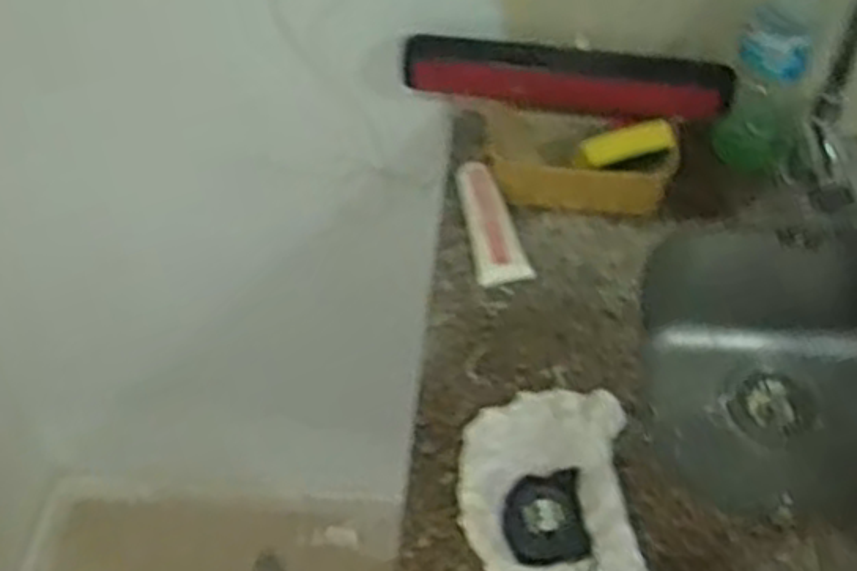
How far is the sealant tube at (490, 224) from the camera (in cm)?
106.9
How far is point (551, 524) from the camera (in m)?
0.81
